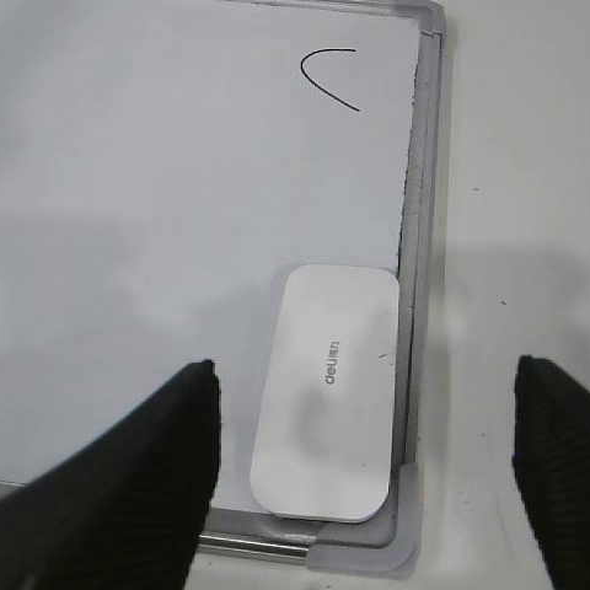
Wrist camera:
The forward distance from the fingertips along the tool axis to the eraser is 131 mm.
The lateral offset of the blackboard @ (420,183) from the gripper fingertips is 43 mm to the right.
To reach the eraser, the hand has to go left.
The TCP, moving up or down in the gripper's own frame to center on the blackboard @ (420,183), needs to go 41 mm down.
